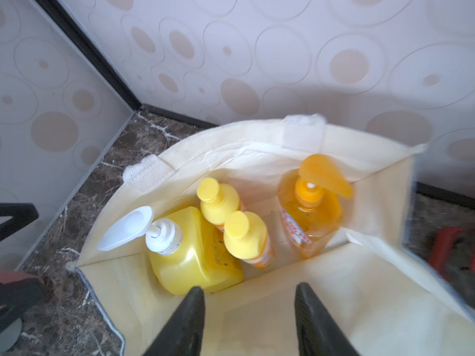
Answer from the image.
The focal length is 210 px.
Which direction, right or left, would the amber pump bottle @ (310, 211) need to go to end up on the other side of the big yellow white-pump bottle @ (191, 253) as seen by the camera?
left
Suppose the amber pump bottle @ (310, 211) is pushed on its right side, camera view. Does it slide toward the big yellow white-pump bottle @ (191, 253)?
yes
